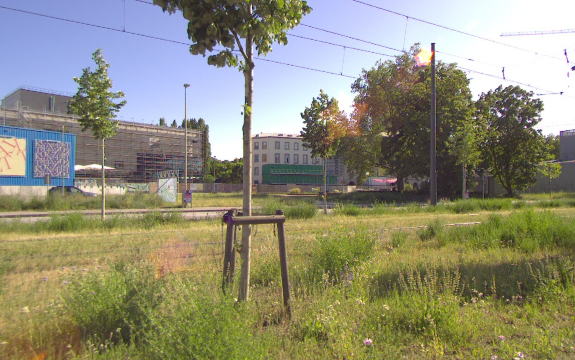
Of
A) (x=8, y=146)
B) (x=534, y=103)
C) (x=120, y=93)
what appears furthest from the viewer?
(x=534, y=103)

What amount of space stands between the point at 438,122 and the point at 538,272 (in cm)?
3988

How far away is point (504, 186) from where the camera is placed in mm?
59539

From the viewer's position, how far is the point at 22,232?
10.7m

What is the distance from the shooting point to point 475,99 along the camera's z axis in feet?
158

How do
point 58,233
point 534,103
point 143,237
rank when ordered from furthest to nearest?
point 534,103, point 58,233, point 143,237

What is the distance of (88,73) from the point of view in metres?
14.4

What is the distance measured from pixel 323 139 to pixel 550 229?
1183cm

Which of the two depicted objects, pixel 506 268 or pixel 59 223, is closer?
pixel 506 268

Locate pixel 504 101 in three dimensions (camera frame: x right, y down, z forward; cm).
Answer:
(3174, -1108, 5913)

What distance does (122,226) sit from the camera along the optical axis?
40.6ft

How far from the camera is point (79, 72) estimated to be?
14382 millimetres

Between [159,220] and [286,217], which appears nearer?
[159,220]

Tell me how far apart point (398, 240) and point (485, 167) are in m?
64.4

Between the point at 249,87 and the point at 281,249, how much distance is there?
457 cm

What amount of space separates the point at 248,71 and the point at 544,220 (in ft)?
30.2

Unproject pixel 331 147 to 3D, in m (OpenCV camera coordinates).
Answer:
(2.21, -1.58, 20.18)

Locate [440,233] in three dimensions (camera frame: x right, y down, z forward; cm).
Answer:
(367, 123, 969)

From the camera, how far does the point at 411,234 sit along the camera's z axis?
10.7m

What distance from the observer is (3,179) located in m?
45.5

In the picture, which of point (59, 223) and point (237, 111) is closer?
point (237, 111)

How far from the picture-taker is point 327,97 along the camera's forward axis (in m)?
20.0

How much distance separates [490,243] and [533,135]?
55.8 m
